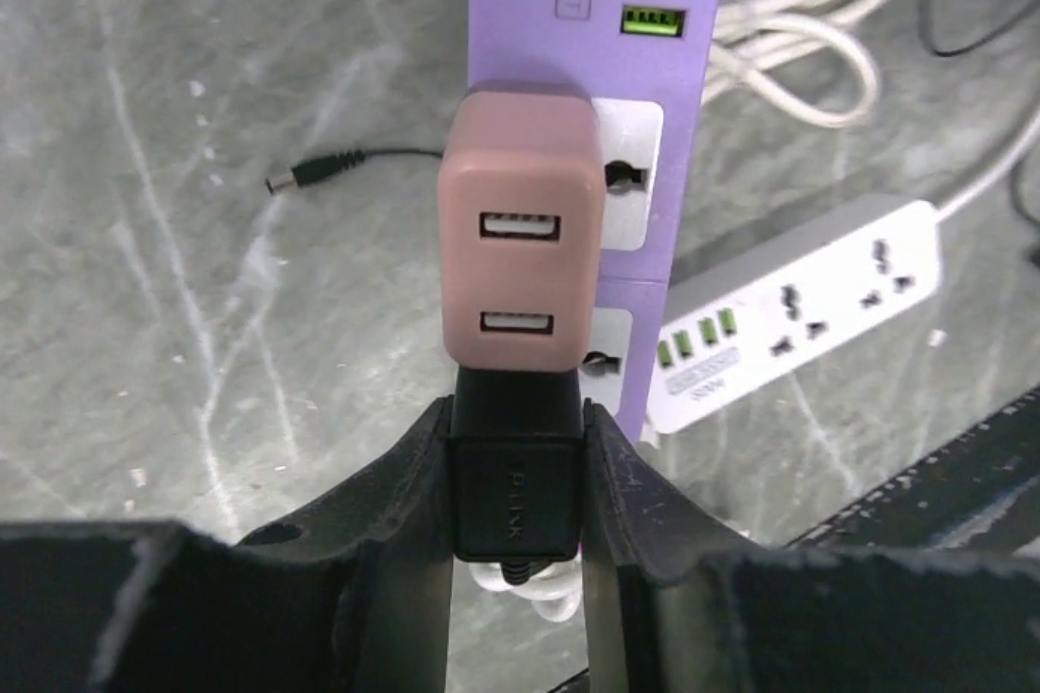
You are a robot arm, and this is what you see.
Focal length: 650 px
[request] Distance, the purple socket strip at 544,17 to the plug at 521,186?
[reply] 4.2 cm
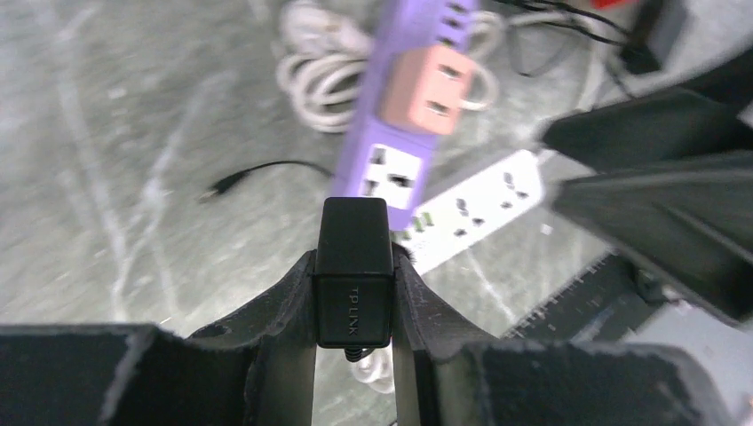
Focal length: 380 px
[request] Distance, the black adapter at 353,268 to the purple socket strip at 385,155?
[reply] 12.4 cm
